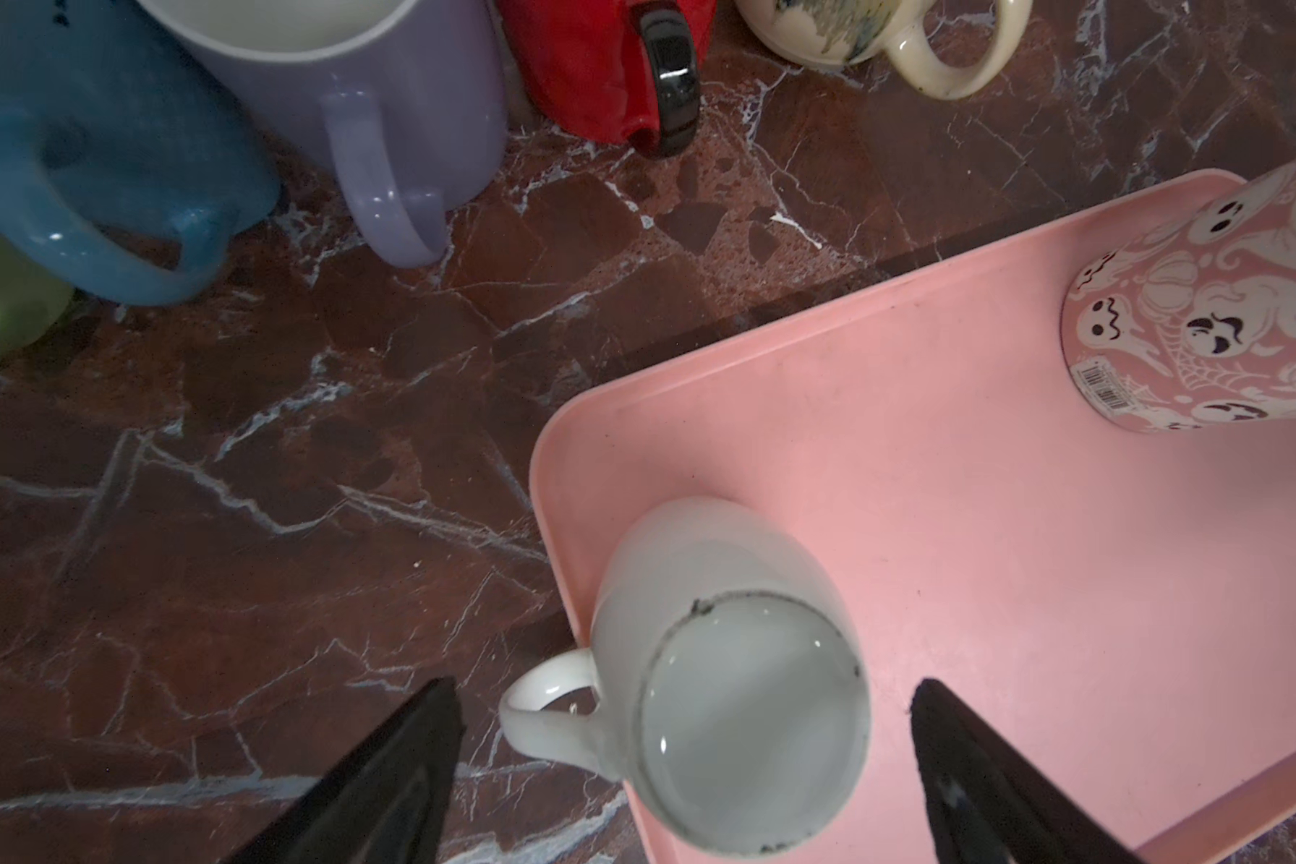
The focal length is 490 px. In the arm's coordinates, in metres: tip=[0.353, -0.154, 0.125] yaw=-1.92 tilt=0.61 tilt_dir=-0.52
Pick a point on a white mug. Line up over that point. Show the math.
White mug: pixel (740, 677)
Where the gripper would land: (688, 694)
Error right in the picture ≈ 0.012 m
Error up in the picture ≈ 0.003 m
Picture right, in the arm's axes = (cos(yaw), sin(yaw)) = (cos(-1.92), sin(-1.92)) = (-0.342, -0.940)
Picture up, in the arm's axes = (-sin(yaw), cos(yaw)) = (0.940, -0.342)
Move = error right · picture right + error up · picture up = 0.012 · (-0.342, -0.940) + 0.003 · (0.940, -0.342) = (-0.001, -0.012) m
Goal = tip + move = (0.353, -0.154) + (-0.001, -0.012) = (0.352, -0.166) m
Length of the move = √((-0.001)² + (-0.012)²) = 0.012 m
Lined up already (within 0.02 m)? 0.012 < 0.02, so yes
